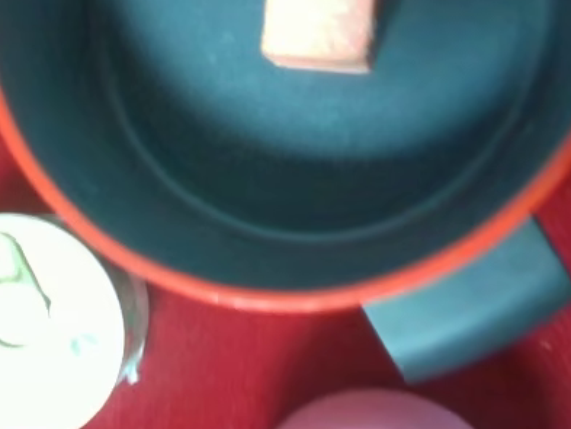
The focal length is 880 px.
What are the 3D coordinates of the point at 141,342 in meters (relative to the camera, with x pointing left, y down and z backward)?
(0.044, 0.039, -0.264)

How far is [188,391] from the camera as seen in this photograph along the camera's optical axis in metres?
0.270

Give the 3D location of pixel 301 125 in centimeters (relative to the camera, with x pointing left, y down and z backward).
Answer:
(-0.5, -2.6, -26.1)

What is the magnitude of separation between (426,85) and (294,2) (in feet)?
0.174

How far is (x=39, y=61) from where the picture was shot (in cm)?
22.6

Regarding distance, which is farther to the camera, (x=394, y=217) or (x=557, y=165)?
(x=394, y=217)

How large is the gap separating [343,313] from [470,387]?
4.2 cm

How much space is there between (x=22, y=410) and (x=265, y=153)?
3.99 inches

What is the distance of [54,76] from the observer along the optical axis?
23.3 centimetres

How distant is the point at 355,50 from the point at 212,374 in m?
0.109

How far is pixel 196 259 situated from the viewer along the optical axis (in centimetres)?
21.6

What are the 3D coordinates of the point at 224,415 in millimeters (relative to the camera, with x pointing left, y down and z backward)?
(19, 62, -269)

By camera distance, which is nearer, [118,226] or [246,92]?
[118,226]

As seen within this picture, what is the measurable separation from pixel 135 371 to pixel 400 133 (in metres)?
0.107

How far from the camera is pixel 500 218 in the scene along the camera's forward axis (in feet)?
0.624

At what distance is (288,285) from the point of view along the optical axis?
0.669 feet

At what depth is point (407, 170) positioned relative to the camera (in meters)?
0.257

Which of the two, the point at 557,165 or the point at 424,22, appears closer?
the point at 557,165

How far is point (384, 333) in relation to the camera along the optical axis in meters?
0.208

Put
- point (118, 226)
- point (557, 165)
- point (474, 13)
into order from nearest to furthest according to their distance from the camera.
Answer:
point (557, 165), point (118, 226), point (474, 13)

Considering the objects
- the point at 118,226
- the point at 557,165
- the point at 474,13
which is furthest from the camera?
the point at 474,13

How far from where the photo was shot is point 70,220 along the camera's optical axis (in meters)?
0.196

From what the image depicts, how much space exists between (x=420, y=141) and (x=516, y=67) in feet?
0.104
